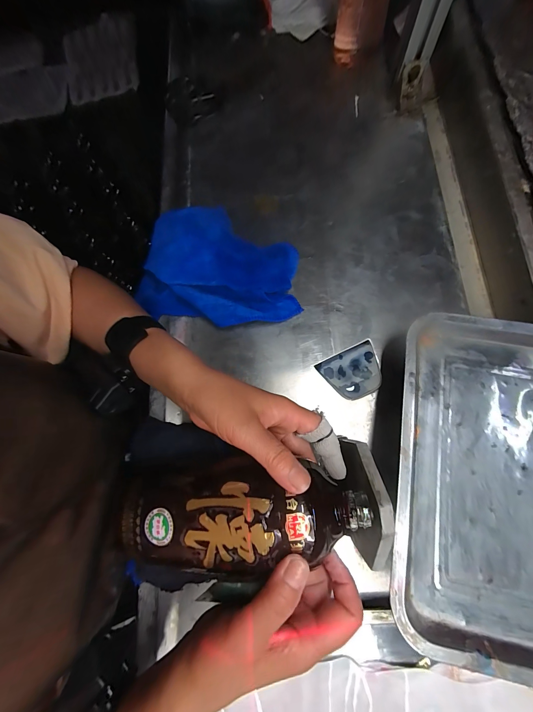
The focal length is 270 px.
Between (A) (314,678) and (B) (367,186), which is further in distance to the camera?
(B) (367,186)

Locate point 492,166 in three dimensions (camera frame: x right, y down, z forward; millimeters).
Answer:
(330, -277, 397)

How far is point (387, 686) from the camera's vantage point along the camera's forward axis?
272 mm

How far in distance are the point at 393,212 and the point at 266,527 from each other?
0.457 m

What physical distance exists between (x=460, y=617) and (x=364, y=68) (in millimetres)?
854

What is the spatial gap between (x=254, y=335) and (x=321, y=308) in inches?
3.97

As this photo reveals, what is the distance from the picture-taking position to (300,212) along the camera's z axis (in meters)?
0.422

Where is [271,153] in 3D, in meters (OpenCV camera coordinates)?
(0.009, -0.357, 0.481)

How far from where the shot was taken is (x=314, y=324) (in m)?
0.372

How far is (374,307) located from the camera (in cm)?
37.5

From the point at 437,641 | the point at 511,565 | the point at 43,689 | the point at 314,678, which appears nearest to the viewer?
the point at 43,689

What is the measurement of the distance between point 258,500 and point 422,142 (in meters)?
0.581

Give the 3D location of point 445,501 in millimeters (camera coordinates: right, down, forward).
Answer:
(174, 141, 264)

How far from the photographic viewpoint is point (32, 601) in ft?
0.591

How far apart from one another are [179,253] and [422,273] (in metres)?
0.336

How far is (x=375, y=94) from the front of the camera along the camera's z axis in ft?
1.599

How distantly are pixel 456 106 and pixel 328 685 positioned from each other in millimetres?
863

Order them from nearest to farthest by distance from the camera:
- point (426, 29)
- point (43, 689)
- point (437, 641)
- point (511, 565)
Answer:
1. point (43, 689)
2. point (437, 641)
3. point (511, 565)
4. point (426, 29)

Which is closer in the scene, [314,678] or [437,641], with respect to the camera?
[437,641]

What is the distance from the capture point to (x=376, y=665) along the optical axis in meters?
0.279

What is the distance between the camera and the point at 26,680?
16.9 cm

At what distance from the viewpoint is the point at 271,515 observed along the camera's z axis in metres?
0.188

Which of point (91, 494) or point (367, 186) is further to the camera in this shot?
point (367, 186)
